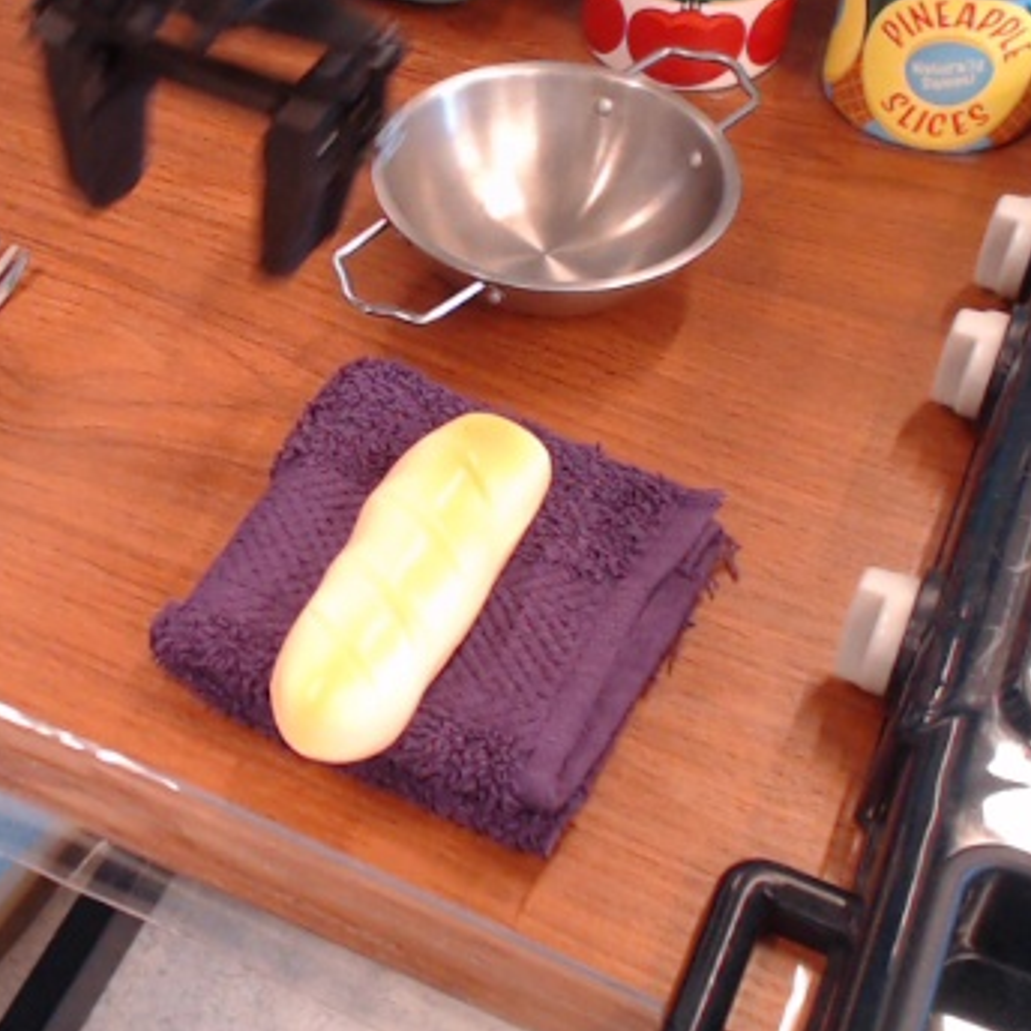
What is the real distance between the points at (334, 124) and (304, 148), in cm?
0.9
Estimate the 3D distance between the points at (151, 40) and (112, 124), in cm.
3.0
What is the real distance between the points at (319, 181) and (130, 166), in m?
0.07
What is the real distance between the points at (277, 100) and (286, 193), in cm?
2.2
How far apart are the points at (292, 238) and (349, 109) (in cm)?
3.6
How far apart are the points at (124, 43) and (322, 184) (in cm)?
6.1
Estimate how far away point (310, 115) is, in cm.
41.0
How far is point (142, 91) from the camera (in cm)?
46.5
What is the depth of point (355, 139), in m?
0.42
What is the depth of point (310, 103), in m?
0.41
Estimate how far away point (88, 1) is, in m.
0.44
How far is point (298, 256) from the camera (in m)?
0.44
